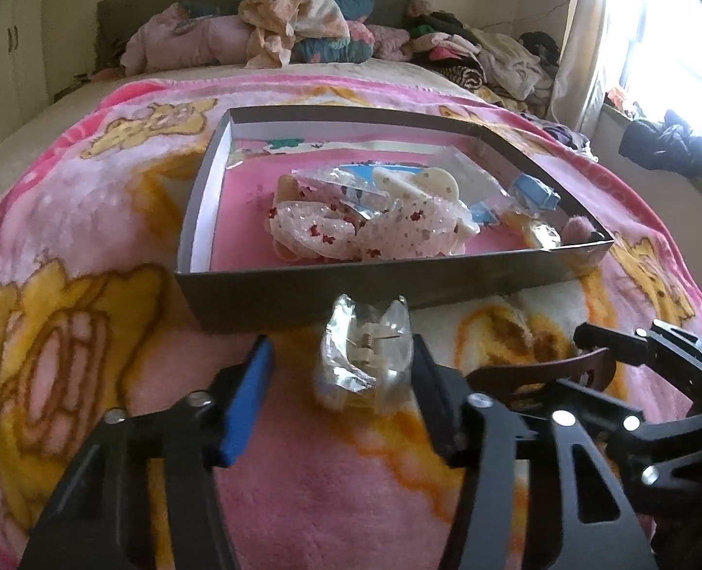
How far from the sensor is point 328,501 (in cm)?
8.8

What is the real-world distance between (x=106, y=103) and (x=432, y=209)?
2.099 feet

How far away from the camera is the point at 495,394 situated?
0.12 metres

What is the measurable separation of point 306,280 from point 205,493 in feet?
0.27

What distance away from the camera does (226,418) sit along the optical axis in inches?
2.69

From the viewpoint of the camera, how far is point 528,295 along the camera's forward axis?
0.17 metres

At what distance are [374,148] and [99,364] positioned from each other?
11.45 inches

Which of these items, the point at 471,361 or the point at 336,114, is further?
the point at 336,114

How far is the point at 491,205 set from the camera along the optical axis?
22.2cm

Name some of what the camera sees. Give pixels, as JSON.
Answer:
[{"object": "clear plastic-wrapped hair clip", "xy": [368, 359]}]

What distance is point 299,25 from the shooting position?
2.466 ft

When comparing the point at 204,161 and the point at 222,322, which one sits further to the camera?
the point at 204,161

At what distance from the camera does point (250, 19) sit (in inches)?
28.08

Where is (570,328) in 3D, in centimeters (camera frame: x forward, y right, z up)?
(15.6, 14.4, -3.0)

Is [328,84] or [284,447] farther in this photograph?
[328,84]

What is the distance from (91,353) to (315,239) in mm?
126

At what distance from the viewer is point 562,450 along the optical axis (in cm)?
5.3

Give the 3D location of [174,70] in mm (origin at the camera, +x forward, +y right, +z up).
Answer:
(803, -696, 846)
